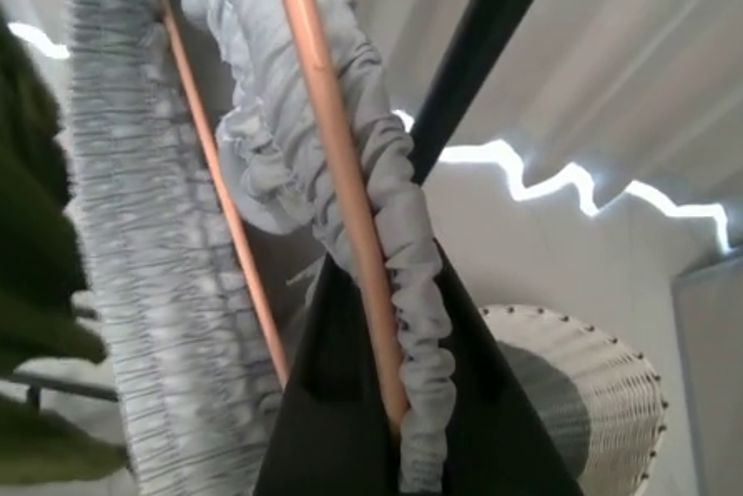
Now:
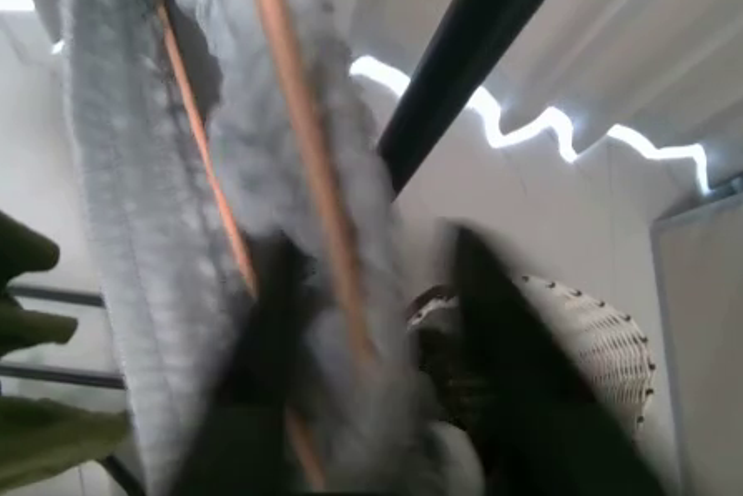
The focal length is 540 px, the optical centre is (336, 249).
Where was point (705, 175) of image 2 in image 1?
[725, 234]
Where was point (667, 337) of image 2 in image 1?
[688, 389]
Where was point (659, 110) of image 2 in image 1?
[677, 169]
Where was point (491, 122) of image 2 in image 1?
[514, 176]
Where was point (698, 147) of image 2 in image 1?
[718, 206]
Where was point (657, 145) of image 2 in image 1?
[677, 203]
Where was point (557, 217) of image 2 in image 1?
[577, 268]
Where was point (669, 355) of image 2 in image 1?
[689, 405]
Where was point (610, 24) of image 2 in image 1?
[627, 86]
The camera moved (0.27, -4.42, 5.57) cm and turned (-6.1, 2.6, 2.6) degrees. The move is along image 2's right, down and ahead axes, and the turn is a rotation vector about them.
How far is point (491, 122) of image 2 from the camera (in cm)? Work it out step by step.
Match in image 1: (514, 176)
Lens distortion: small
With the camera's turn undone = (514, 176) rotated by (6.1, -2.6, -2.6) degrees = (486, 110)
Shift in y = 110 - 122 = -12 px
Pixels from centre = 110 - 249 = -139 px
Depth = (focal length × move down - pixels from centre × move ahead) / shift = (540 × (-4.42) - (-139) × 5.57) / (-12) = (-2386.8 - (-774.23)) / (-12) = -1612.57 / (-12) = 134.4 cm
